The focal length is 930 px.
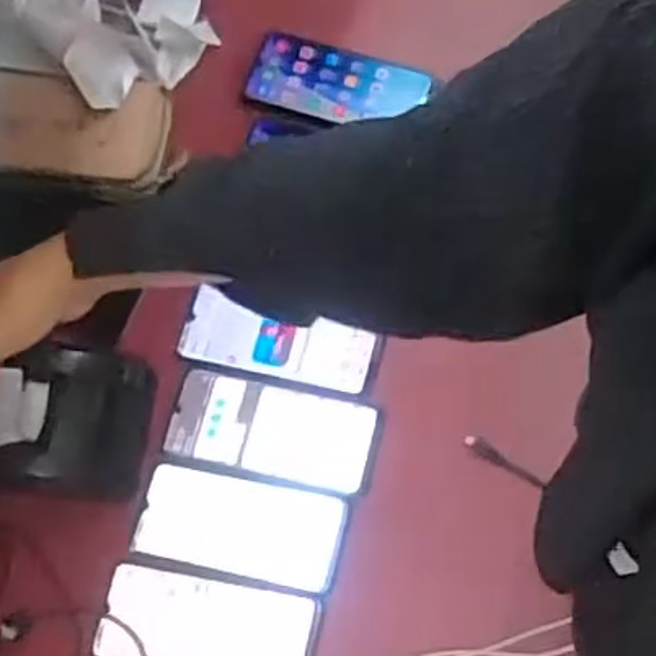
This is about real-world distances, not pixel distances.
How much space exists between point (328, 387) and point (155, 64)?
0.346 m

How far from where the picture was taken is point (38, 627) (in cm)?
74.3

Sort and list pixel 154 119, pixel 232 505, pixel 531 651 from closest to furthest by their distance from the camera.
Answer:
pixel 531 651
pixel 232 505
pixel 154 119

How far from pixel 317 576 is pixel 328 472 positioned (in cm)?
8.0

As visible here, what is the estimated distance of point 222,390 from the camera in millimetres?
785

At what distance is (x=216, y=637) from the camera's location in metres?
0.726

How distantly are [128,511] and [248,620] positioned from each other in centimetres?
12.9

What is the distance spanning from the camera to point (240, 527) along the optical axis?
744mm

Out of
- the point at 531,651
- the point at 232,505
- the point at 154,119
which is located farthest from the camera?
the point at 154,119

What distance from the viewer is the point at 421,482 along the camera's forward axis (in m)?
0.727

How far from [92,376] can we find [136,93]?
0.254 m

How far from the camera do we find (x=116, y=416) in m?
0.765

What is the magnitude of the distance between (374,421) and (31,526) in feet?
0.897

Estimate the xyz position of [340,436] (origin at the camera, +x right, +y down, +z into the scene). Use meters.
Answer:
(0.012, 0.087, 0.751)

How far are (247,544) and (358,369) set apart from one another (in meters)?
0.161

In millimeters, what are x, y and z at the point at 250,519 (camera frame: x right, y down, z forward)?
(-58, 150, 744)

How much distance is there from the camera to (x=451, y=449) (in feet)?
2.407

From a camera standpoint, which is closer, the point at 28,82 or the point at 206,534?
the point at 206,534

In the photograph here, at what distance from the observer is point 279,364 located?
0.783 m

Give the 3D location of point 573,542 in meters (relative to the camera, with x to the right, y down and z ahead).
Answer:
(0.124, 0.109, 0.459)

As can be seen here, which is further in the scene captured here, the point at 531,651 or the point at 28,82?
the point at 28,82

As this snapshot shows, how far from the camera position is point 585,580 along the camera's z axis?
474 mm
